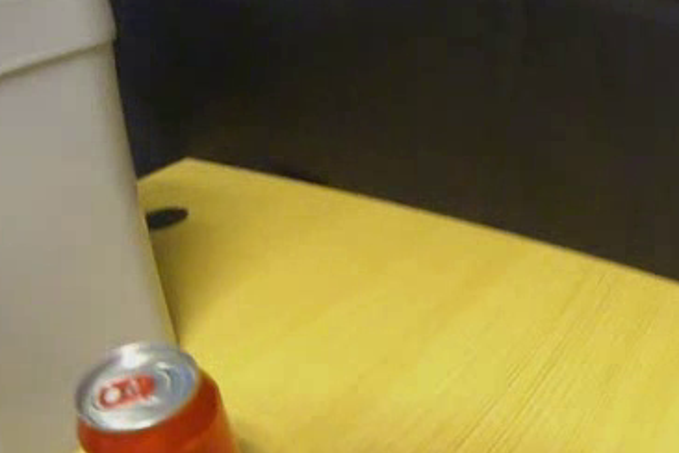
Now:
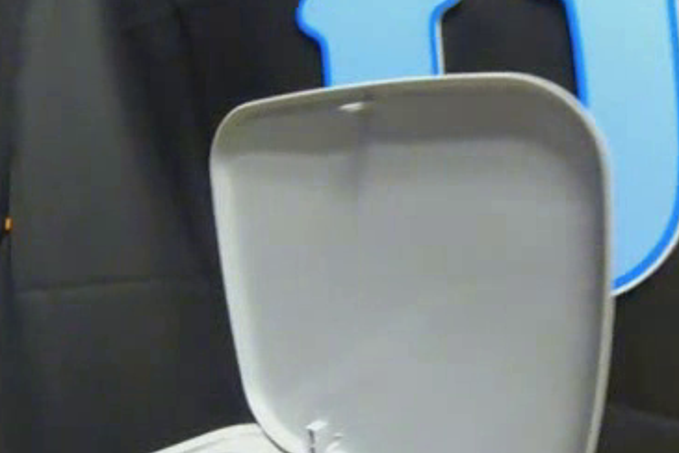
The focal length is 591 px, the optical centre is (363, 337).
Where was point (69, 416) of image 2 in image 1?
out of view
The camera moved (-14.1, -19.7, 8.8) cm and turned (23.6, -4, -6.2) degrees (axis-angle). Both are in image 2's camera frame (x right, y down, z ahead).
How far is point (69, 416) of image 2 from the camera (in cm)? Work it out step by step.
Match in image 1: out of view, so can't triangulate
Depth by eye: about 55.1 cm
